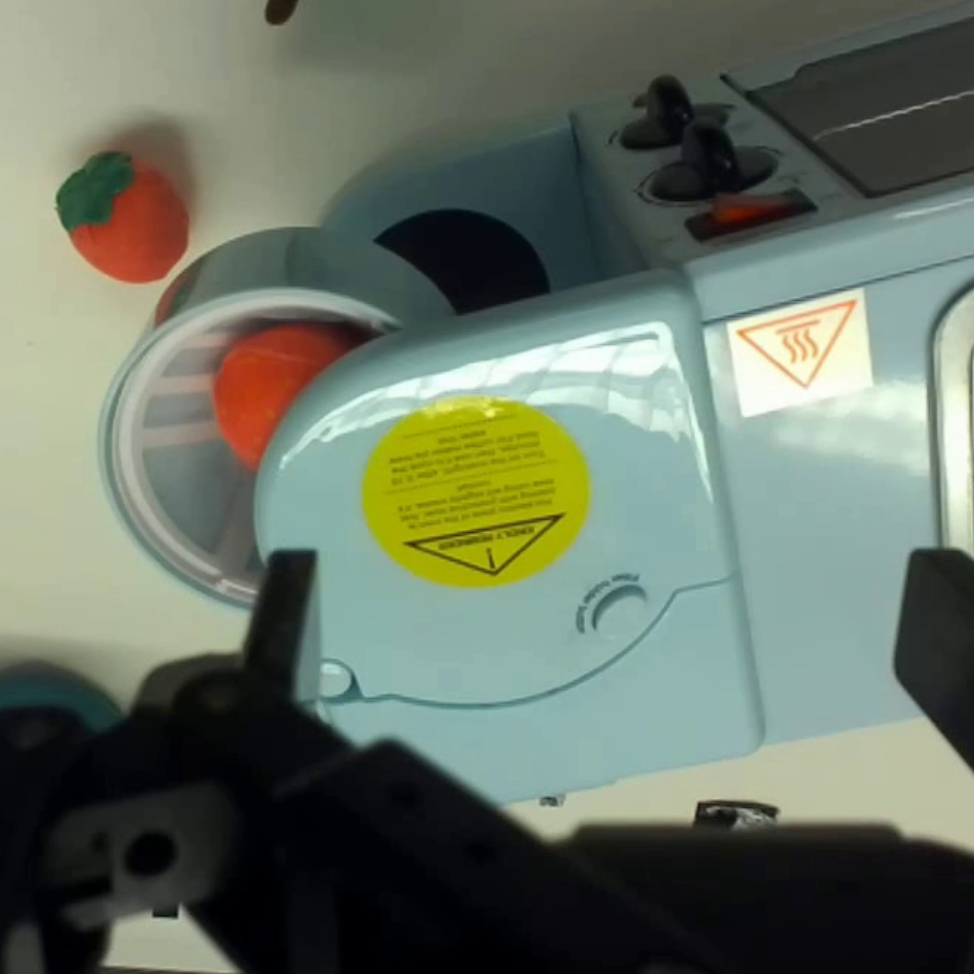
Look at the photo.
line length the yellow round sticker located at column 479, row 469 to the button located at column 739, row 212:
9.8 cm.
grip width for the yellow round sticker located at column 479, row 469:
6.4 cm.
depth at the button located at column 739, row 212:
28.8 cm.
